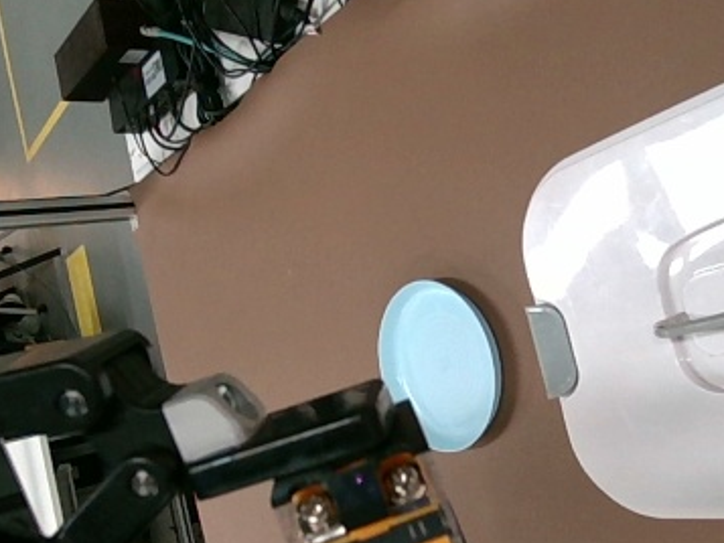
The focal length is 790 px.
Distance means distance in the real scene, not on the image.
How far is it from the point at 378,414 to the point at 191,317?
122.7cm

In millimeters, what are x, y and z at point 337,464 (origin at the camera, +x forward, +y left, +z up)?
(137, 4, -34)

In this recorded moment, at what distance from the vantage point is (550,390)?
1.710 ft

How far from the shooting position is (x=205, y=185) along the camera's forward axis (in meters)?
1.234

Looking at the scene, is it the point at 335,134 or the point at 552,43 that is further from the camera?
the point at 335,134

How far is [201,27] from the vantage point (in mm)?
1120

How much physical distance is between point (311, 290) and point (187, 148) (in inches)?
14.89

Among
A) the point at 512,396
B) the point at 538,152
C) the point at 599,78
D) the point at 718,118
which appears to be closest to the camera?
the point at 718,118

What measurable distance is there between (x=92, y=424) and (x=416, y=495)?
0.059 metres

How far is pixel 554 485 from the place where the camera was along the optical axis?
0.730 metres

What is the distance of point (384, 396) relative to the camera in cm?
14.2

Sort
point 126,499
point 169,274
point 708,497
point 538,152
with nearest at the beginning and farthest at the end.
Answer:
point 126,499, point 708,497, point 538,152, point 169,274

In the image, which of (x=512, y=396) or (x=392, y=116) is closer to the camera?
(x=512, y=396)

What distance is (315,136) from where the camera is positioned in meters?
0.989

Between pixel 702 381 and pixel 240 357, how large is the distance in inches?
34.24

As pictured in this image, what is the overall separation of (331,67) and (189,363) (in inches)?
24.77

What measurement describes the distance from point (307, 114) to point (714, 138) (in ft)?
2.124

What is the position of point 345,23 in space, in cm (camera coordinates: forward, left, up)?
(91.4, 1.7, 28.4)

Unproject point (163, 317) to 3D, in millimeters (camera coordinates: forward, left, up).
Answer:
(1425, 348, -82)

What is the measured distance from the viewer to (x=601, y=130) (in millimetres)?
653

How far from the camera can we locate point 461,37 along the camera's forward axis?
77.1cm

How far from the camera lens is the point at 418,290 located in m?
0.840

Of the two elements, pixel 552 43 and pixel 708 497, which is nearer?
pixel 708 497
